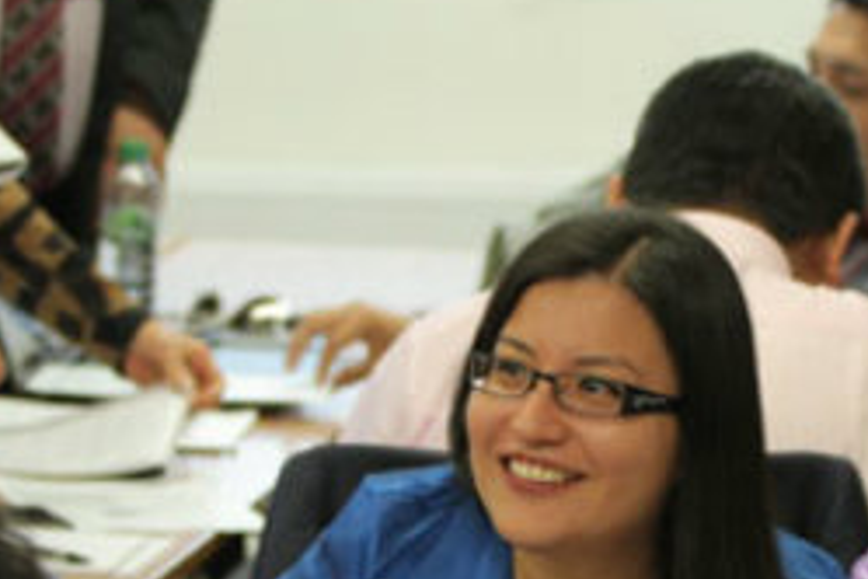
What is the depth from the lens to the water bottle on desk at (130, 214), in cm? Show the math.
Edge pixels: (142, 140), (131, 305)
Actual size parallel to the image plane ≈ 26.0 cm
Size in the image = sqrt((142 - 131)^2 + (305 - 140)^2) = 165 px
Focal length ≈ 4990 px
Depth = focal length * actual size / size in the image = 4990 * 26.0 / 165 = 786.3 cm
